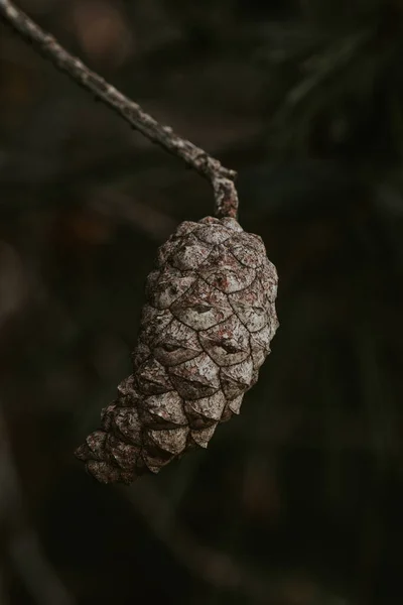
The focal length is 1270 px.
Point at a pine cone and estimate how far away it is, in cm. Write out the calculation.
Location: (188, 350)
Edges: (124, 481), (247, 233)
Size in pixels = sqrt((247 - 124)**2 + (481 - 233)**2) = 277 px
True size ~ 6.2 cm
Depth = focal length * true size / size in pixels = 1270 * 6.2 / 277 = 28.4 cm
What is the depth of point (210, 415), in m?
0.281
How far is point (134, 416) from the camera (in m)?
0.285
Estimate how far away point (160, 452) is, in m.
0.283
